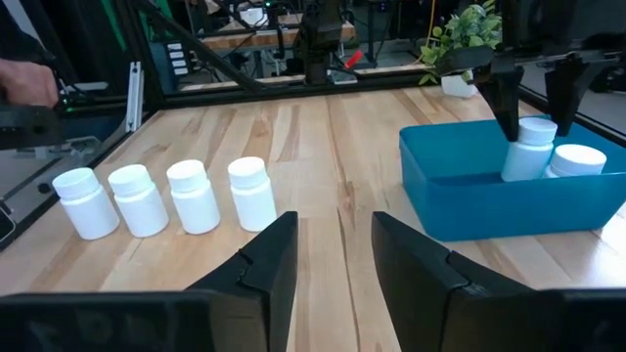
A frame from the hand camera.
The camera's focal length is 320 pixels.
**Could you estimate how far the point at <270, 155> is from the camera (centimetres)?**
~48.2 centimetres.

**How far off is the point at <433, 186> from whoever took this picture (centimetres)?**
~27.1 centimetres.

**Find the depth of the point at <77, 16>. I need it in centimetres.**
~246.2 centimetres.

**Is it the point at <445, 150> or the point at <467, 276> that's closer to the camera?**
The point at <467, 276>.

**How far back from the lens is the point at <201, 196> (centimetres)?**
~32.2 centimetres.

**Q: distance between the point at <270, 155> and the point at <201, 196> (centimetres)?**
~17.5 centimetres.

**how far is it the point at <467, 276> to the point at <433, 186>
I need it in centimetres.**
~22.2 centimetres.

